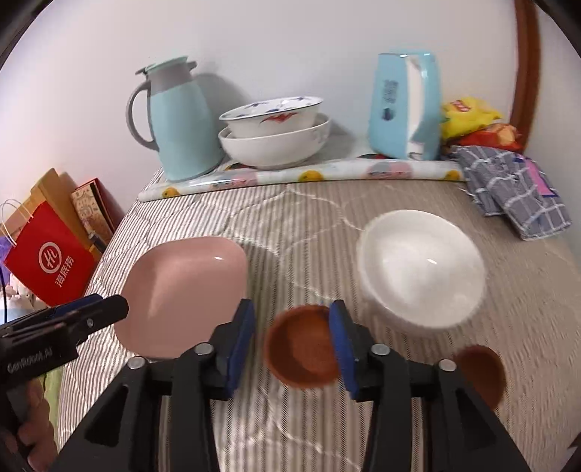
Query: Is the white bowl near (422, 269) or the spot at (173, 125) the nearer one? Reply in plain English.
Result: Going with the white bowl near (422, 269).
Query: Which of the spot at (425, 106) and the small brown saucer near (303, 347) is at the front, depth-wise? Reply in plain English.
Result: The small brown saucer near (303, 347) is the nearer one.
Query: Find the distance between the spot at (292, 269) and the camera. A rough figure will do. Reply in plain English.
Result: It's about 25 cm away.
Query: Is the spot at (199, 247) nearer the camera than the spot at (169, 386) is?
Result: No
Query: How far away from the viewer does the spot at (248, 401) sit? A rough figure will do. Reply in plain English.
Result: 16 cm.
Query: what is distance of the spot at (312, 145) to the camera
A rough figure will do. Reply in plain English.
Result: About 33 cm from the camera.
